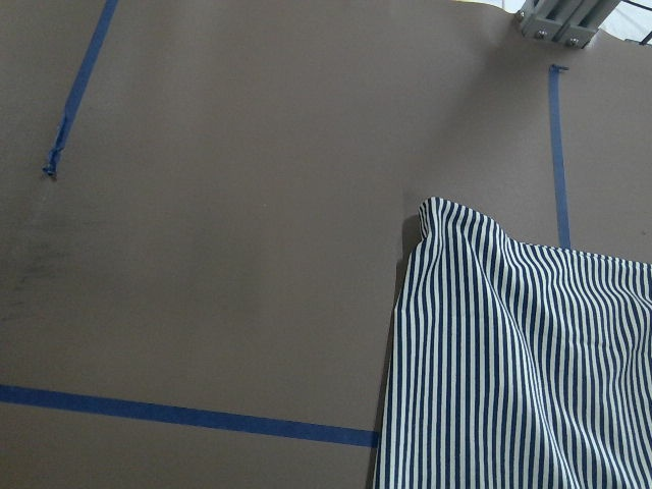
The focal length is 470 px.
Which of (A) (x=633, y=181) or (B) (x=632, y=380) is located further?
(A) (x=633, y=181)

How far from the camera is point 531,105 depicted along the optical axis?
1.403 feet

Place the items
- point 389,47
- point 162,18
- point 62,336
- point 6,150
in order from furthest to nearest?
1. point 389,47
2. point 162,18
3. point 6,150
4. point 62,336

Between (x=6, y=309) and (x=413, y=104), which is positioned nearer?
(x=6, y=309)

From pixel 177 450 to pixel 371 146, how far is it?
263 millimetres

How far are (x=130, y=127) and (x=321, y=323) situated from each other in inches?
8.17

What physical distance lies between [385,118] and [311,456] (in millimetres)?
268

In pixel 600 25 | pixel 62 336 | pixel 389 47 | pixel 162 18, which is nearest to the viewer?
pixel 62 336

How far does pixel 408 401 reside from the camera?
317 millimetres

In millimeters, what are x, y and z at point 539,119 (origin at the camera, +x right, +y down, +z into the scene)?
(190, -114, 424)

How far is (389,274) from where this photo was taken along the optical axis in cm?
35.2

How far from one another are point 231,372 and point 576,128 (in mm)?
362

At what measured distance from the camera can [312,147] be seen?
37.9 centimetres

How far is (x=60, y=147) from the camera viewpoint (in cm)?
34.8

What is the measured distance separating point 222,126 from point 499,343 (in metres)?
0.26

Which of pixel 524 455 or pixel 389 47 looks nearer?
pixel 524 455

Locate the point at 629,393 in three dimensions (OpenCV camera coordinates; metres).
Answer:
(0.218, 0.105, 0.339)

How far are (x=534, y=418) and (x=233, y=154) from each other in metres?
0.28

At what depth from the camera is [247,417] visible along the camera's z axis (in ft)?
0.99

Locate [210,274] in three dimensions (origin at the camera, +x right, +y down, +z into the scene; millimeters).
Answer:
(-81, 19, 331)

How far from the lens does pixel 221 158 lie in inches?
14.33

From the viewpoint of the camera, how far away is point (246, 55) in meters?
0.40

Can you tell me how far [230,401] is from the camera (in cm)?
30.4
